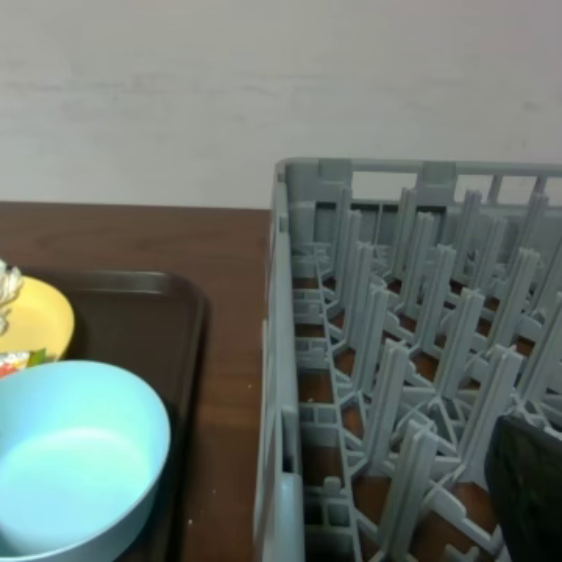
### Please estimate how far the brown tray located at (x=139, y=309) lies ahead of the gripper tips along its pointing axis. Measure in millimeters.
That'd be 303 mm.

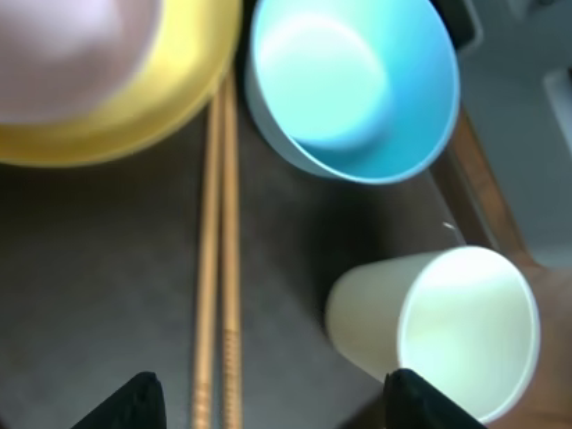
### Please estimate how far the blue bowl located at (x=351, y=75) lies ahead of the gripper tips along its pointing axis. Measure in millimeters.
That'd be 213 mm.

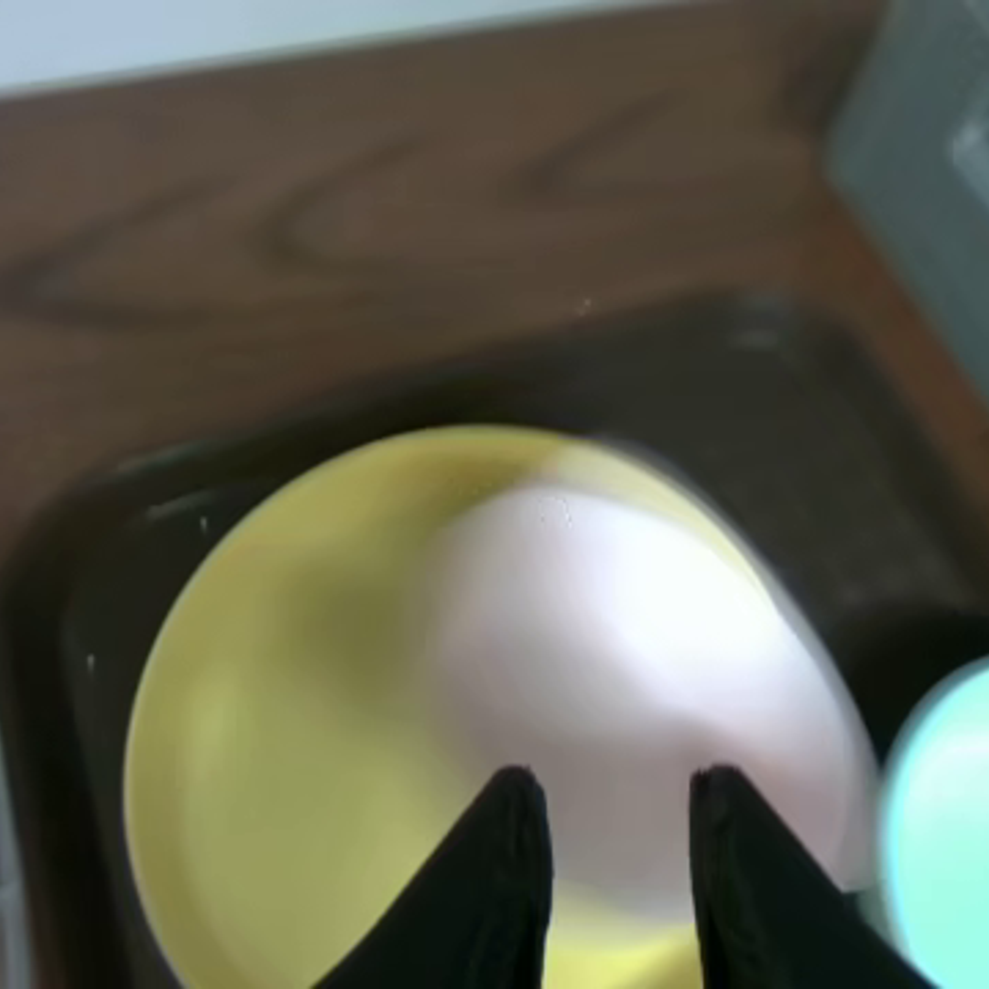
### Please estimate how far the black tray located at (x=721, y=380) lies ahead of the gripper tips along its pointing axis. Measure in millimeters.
That'd be 249 mm.

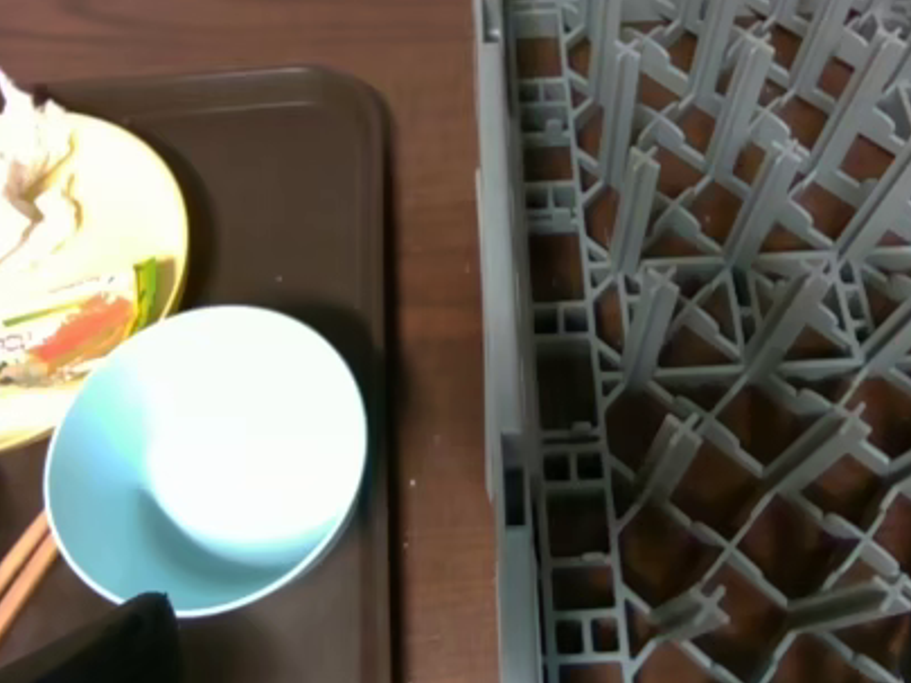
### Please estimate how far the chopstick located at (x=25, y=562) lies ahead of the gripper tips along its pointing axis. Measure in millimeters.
That'd be 168 mm.

